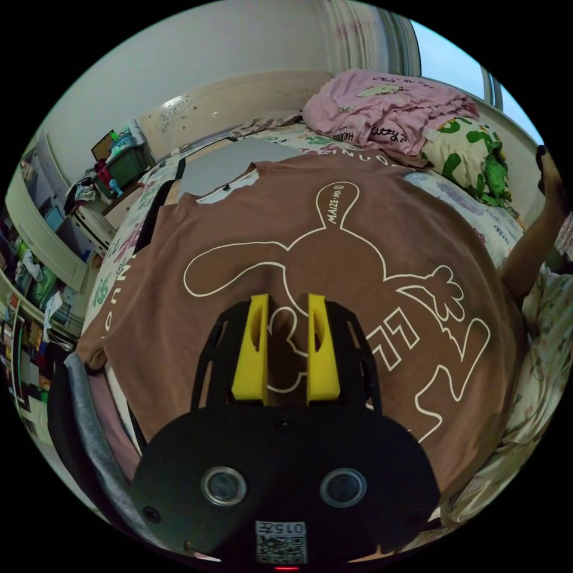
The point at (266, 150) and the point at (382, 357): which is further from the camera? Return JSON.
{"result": "point at (266, 150)"}
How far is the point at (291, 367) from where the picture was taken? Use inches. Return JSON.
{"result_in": 6}
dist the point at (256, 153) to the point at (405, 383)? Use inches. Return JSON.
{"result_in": 31}
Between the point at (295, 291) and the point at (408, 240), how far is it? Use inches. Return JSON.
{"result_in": 8}
